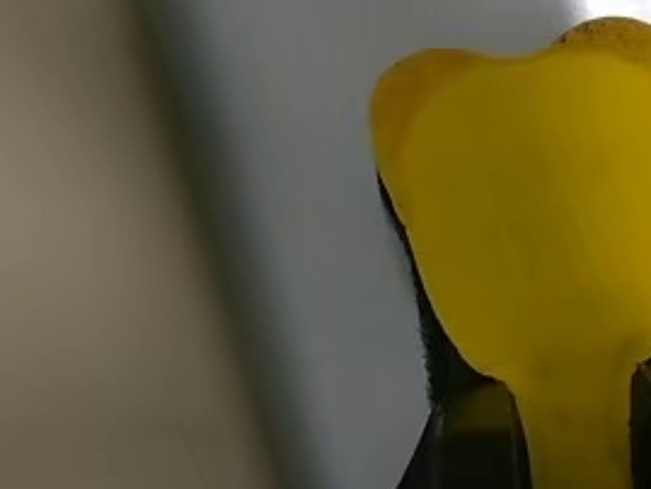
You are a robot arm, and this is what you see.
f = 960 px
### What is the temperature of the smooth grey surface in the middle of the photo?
I can't tell its temperature from a photo.

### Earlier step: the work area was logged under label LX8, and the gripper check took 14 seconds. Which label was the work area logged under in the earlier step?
The work area was logged under label LX8.

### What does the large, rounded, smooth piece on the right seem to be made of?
It seems to be made of smooth plastic or rubber.

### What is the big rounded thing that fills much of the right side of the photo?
A yellow piece, probably a gripper finger

### Guess how far the surface at (x=277, y=277) is from the lens. (in millimeters) No need to be exact. Tell me briefly.
I'd estimate 142 mm.

### please estimate depth for the surface at (x=560, y=129)
(in millimeters) No need to be exact. Tell me briefly.
The depth is 97 mm.

